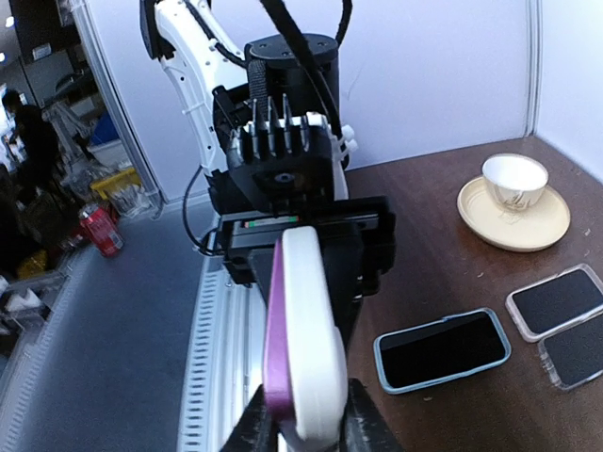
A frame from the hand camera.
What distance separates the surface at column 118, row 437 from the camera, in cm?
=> 29.7
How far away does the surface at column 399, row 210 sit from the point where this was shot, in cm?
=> 55.1
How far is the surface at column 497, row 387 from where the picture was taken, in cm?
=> 27.3
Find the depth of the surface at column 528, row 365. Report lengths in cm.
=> 27.9
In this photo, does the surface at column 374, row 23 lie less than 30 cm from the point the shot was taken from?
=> No.
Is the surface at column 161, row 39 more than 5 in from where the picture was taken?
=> Yes.
